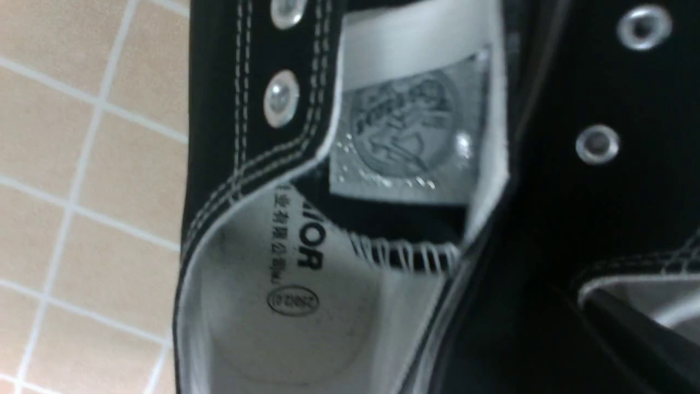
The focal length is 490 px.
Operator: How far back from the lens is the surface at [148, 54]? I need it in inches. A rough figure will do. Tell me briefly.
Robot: 7 inches from the camera.
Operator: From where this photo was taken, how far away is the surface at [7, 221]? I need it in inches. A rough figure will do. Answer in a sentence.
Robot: It's about 7 inches away.
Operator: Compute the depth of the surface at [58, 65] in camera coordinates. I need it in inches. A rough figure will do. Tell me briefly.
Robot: About 7 inches.
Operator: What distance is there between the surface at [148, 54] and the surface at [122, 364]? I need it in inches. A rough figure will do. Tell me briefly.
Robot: Approximately 5 inches.
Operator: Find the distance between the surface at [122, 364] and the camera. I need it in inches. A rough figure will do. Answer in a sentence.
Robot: It's 8 inches away.
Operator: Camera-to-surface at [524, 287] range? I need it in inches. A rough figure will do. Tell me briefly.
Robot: 4 inches from the camera.
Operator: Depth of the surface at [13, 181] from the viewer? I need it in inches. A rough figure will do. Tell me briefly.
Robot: Close to 7 inches.
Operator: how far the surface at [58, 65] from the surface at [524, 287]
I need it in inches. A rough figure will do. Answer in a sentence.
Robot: I'd say 7 inches.
